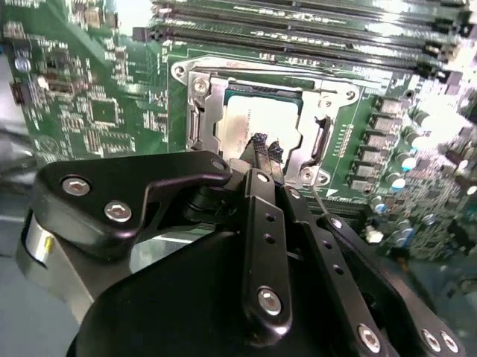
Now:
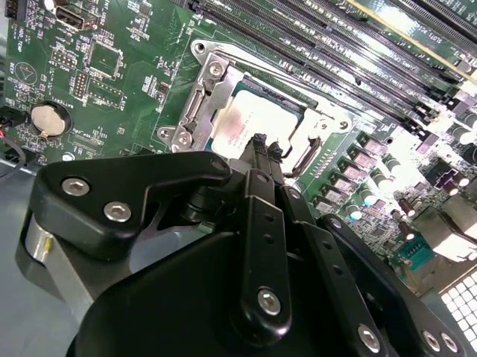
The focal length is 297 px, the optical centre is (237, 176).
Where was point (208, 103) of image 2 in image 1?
[205, 119]
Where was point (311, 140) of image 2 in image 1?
[320, 122]
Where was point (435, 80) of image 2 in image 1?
[439, 10]
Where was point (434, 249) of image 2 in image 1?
out of view
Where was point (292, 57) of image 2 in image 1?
[270, 46]
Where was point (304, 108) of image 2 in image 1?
[300, 92]
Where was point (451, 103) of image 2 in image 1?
[465, 29]
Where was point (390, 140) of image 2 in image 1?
[409, 94]
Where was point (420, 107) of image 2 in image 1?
[431, 46]
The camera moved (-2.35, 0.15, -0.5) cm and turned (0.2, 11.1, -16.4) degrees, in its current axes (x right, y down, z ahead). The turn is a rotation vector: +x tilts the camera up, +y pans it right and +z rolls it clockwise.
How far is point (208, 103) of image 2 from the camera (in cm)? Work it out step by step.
Same point in image 1: (205, 119)
Lens distortion: small
Corrected for the turn = (205, 119) rotated by (-0.2, -11.1, 16.4) degrees = (164, 103)
Parallax in x = 164 - 208 = -44 px
Pixels from centre = 164 - 237 = -73 px
Depth = (focal length * move right - pixels from centre * move ahead) / parallax = (297 * (-2.35) - (-73) * (-0.5)) / (-44) = (-697.95 - 36.5) / (-44) = -734.45 / (-44) = 16.7 cm
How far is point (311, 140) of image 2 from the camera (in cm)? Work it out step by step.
Same point in image 1: (320, 122)
Lens distortion: small
Corrected for the turn = (320, 122) rotated by (-0.2, -11.1, 16.4) degrees = (272, 142)
Parallax in x = 272 - 311 = -39 px
Pixels from centre = 272 - 237 = 35 px
Depth = (focal length * move right - pixels from centre * move ahead) / parallax = (297 * (-2.35) - 35 * (-0.5)) / (-39) = (-697.95 - (-17.5)) / (-39) = -680.45 / (-39) = 17.4 cm
